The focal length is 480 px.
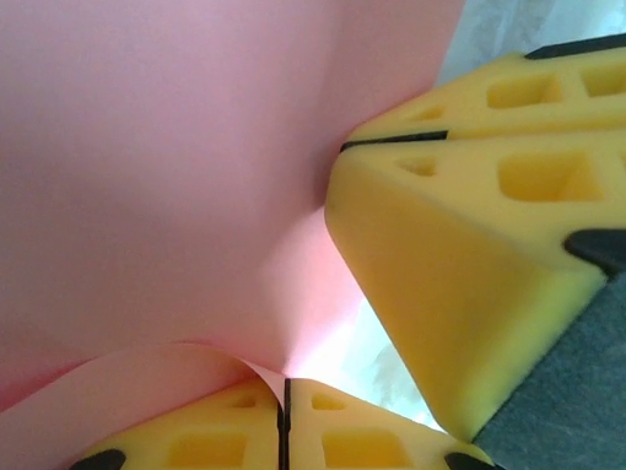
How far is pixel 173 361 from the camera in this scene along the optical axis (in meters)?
0.071

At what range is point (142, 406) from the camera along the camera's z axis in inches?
2.71

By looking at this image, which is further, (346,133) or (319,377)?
(319,377)

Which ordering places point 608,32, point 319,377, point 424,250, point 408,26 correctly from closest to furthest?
point 424,250 < point 408,26 < point 319,377 < point 608,32

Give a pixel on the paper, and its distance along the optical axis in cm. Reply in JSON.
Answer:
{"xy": [118, 135], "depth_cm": 5.2}

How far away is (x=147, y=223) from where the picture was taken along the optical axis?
0.059 meters

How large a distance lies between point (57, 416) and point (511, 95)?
81 millimetres

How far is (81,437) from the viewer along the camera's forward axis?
0.204 feet

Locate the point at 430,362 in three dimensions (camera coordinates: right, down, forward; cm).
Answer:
(1.5, 1.6, 6.3)

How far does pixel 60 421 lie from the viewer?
0.197 ft

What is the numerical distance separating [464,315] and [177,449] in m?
0.044

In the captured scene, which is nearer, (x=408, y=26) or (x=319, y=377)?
(x=408, y=26)

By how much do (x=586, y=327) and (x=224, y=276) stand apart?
47 mm

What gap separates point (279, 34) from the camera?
0.062 m

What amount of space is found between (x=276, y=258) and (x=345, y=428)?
2.9 centimetres

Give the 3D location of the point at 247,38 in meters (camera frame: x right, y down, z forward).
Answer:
(-0.008, -0.024, 0.059)

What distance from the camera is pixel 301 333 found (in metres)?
0.098

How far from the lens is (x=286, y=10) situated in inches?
2.40
